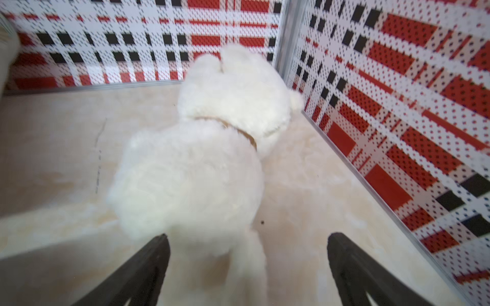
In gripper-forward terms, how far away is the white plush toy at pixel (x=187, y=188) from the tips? Looks like 2.9 cm.
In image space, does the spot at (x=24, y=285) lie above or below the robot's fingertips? The spot at (x=24, y=285) appears below the robot's fingertips in the picture.
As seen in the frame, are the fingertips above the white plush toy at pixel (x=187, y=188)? No.
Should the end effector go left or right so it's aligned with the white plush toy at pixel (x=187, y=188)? Left, as far as I can tell.
